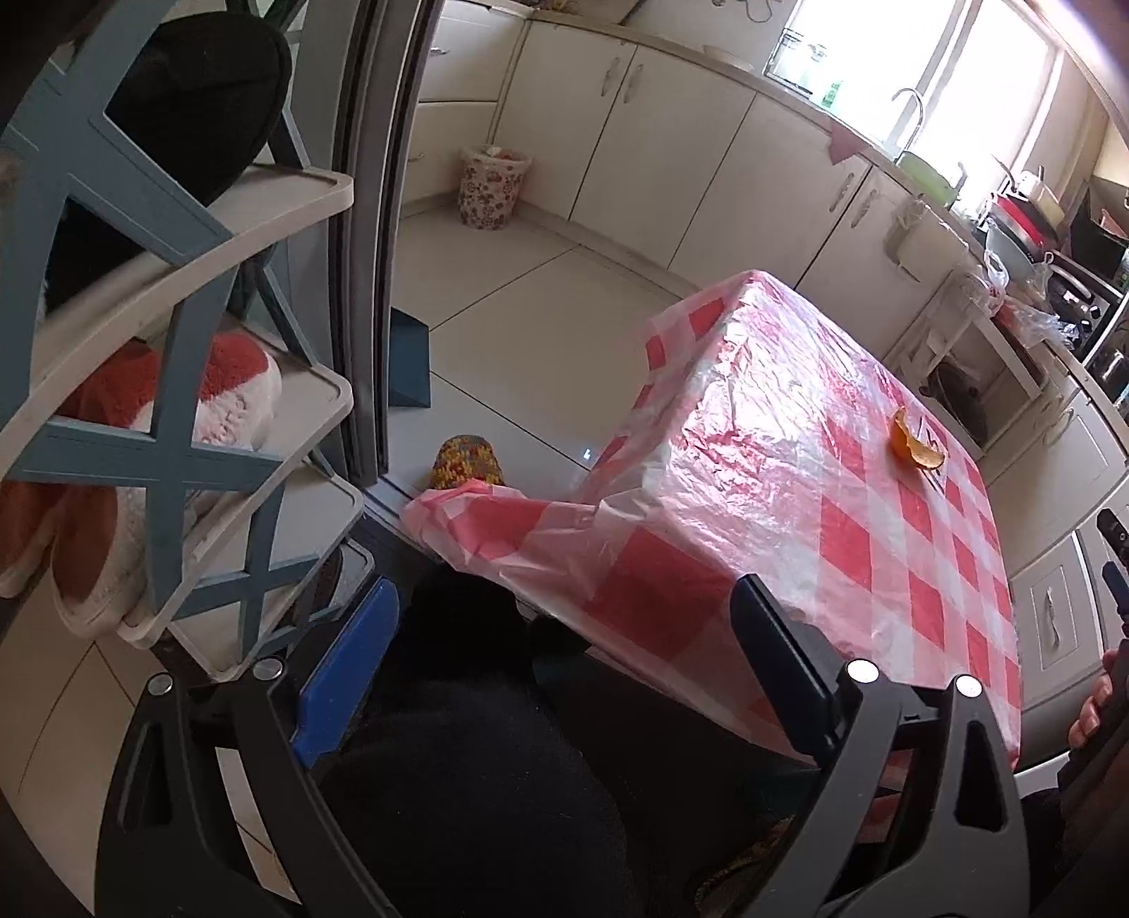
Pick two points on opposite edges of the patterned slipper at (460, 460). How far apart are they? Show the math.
True span: about 9.2 cm
Endpoints: (433, 463), (496, 458)
Apparent span = sqrt((496 - 433)^2 + (463 - 458)^2) = 63 px
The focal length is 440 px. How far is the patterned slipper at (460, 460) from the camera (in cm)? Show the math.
Distance from the camera = focal length * true span / apparent span = 440 * 9.2 / 63 = 64.3 cm
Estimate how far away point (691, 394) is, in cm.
27.1
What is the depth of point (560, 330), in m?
1.027
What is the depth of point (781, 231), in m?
1.010
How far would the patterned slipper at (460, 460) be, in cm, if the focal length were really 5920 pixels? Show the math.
Distance from the camera = focal length * true span / apparent span = 5920 * 9.2 / 63 = 864.5 cm
